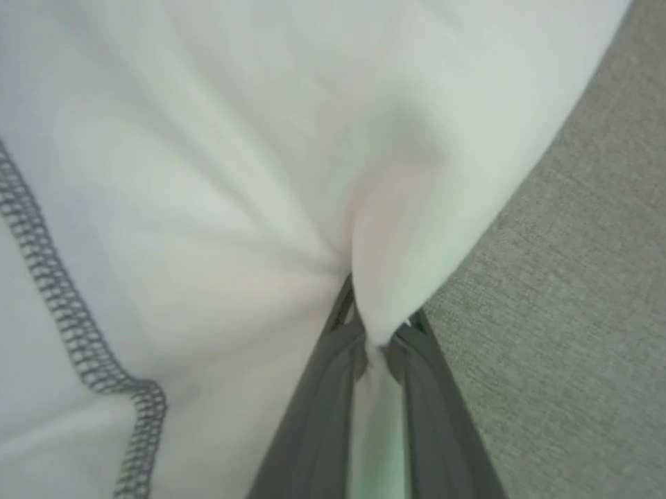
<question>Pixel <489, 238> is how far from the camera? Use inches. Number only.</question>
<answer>3.9</answer>
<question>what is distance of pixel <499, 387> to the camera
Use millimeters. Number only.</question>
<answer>100</answer>
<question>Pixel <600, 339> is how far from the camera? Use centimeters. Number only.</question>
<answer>9.9</answer>
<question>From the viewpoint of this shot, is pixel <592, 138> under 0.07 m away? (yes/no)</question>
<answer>no</answer>
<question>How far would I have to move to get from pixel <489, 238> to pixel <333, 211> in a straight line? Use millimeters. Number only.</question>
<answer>47</answer>
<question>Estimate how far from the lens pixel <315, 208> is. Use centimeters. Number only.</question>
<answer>9.9</answer>
